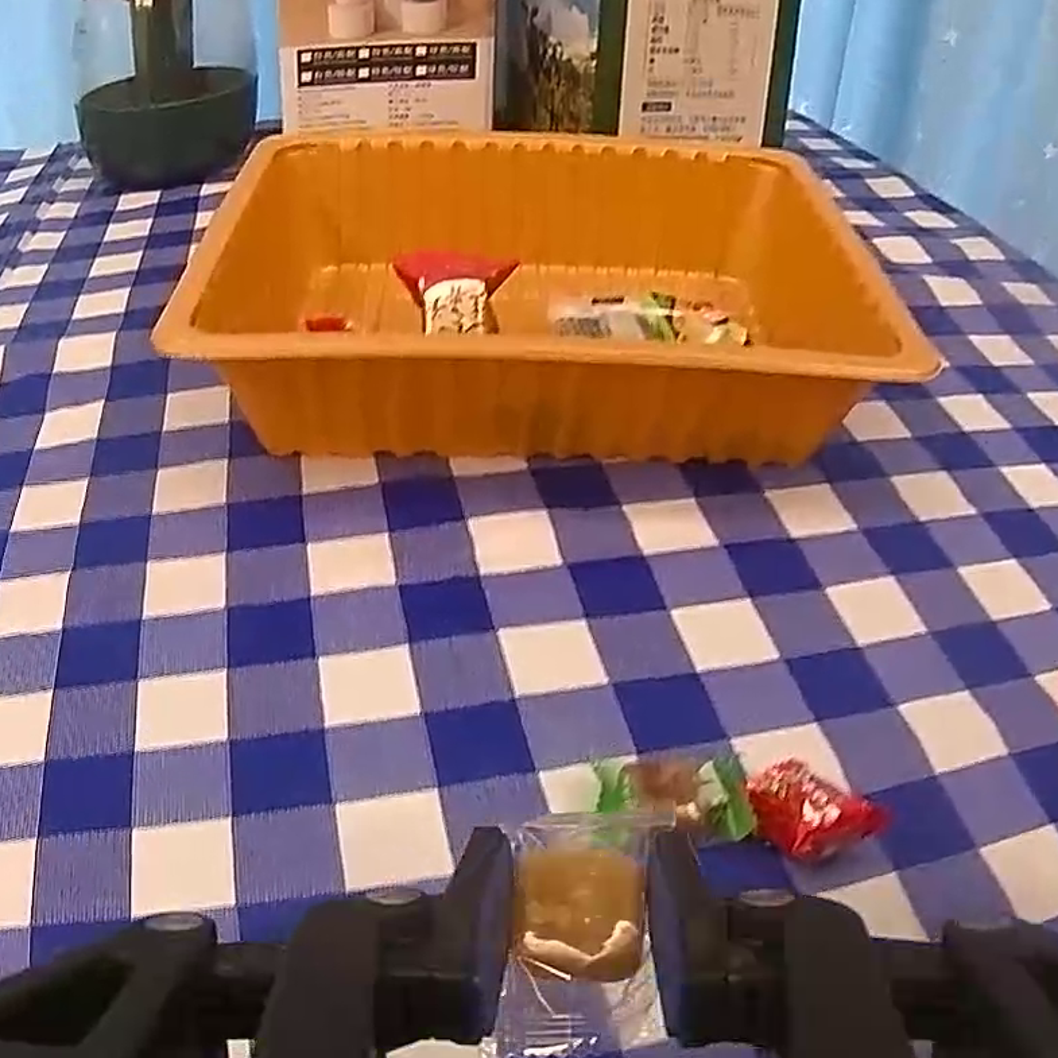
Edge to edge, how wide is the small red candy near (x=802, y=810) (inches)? 0.8 in, roughly.
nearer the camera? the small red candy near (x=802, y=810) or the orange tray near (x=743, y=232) It's the small red candy.
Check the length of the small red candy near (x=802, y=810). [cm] Around 3.2 cm, longest side.
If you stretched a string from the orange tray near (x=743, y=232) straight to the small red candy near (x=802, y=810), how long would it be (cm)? Somewhere around 33.7 cm.
